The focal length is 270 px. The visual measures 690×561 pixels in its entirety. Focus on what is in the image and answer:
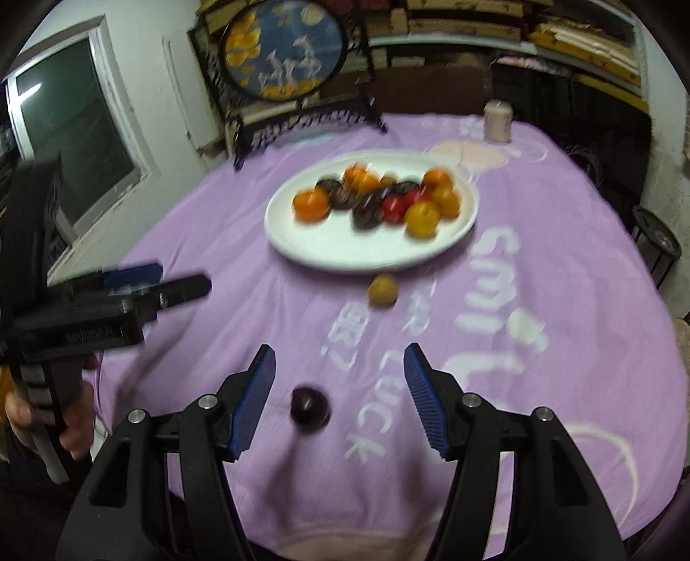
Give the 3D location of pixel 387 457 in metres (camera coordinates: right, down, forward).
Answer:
(0.029, 0.112, 0.141)

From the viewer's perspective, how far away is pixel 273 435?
0.164m

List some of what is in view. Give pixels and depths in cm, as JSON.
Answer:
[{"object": "dark plum", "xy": [309, 407], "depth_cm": 15.3}]

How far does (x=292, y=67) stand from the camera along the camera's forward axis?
0.472 m

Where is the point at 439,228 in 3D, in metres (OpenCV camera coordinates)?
(0.107, -0.059, 0.273)

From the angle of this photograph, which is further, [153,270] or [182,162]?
[182,162]

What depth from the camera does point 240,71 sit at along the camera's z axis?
1.471 feet

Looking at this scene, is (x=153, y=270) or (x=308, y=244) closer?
(x=153, y=270)

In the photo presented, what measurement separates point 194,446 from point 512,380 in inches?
7.67

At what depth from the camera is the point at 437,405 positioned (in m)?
0.075

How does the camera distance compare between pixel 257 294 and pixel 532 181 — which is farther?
pixel 532 181

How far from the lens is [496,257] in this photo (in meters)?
0.237

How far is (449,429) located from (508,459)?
0.380ft

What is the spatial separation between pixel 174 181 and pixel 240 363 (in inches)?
57.60

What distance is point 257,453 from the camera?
15.4 centimetres

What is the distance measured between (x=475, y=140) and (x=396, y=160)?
263 millimetres

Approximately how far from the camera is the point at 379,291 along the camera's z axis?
0.216 metres

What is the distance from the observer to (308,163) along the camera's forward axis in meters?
0.493
